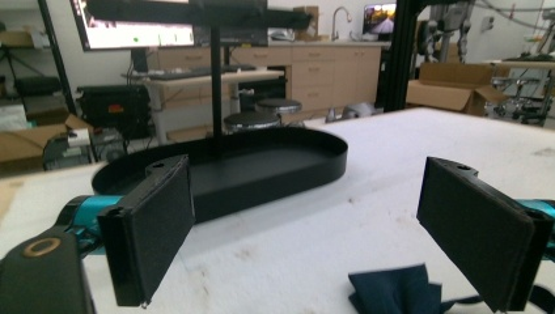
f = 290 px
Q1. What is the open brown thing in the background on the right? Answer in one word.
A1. Box

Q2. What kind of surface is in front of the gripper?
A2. It is a white tabletop with a few small marks on it.

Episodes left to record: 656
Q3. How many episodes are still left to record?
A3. 656 episodes

Q4. What distance is the surface at (351, 127) from the camera at? In cm, please.
A4. About 56.0 centimeters

Q5. Depth to the dark cloth @ (393, 288), please. In cm, please.
A5. About 17.1 centimeters

Q6. The dark cloth @ (393, 288) from the surface at (351, 127), distance? In cm, please.
A6. About 42.0 centimeters

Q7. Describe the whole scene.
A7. Two black gripper jaws reach over a white table that holds a black stand with a rounded, rimmed base and a piece of dark blue fabric. Behind the table is a workroom with light wood cabinets, round stools, lit screens and cardboard boxes.

